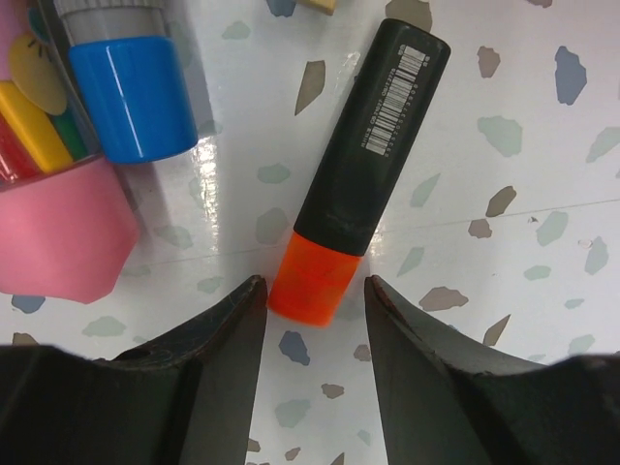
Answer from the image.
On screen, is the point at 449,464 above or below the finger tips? Below.
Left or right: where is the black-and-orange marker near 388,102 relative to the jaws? Right.
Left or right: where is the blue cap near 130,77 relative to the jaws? Left.
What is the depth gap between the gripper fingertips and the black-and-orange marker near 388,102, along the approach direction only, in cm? 2.8 centimeters.
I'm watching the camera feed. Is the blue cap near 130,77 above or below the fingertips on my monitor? Above.
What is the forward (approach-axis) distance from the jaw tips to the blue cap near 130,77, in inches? 0.5 inches.
